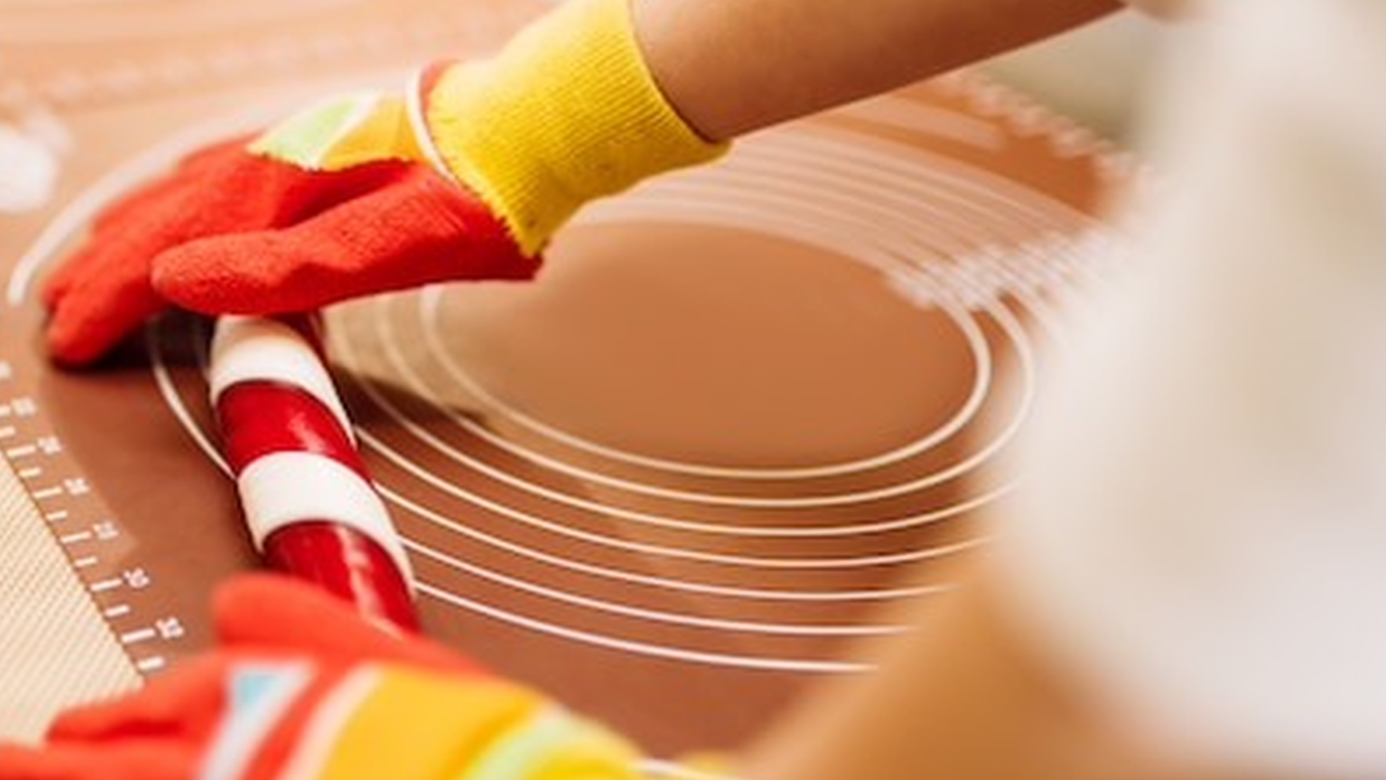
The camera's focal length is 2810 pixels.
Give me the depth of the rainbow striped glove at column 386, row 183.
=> The camera's distance to the rainbow striped glove at column 386, row 183 comes out to 31.2 in.
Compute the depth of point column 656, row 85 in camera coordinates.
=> Point column 656, row 85 has a depth from the camera of 30.4 in.
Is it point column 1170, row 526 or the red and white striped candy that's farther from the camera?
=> Of the two, point column 1170, row 526 and the red and white striped candy, the farther is the red and white striped candy.
